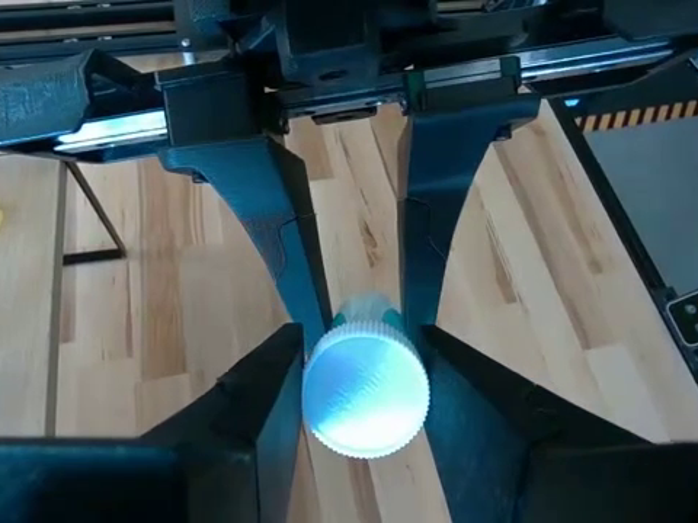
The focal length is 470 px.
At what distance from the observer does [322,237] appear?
45.8 cm

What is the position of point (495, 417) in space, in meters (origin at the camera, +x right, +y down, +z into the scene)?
(0.021, 0.023, 0.069)

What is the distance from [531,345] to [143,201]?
39.3cm

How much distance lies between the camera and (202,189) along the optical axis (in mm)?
463

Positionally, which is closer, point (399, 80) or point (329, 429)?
point (329, 429)

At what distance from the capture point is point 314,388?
88 millimetres

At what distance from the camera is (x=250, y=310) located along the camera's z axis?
417mm

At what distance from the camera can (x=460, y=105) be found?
0.423 ft

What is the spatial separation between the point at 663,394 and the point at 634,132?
1.66m

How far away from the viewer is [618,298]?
1.555ft

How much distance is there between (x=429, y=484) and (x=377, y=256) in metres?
0.20

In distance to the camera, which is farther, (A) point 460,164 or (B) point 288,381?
(A) point 460,164

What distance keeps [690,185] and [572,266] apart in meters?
1.58

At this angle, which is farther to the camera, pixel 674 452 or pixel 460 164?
pixel 460 164

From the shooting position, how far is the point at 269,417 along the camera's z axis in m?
0.06

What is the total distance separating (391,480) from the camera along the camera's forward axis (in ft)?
1.23

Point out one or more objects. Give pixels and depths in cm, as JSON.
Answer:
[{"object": "cap", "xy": [364, 392], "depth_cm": 8.7}]

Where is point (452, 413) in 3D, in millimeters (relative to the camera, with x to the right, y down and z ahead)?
(18, 27, 83)
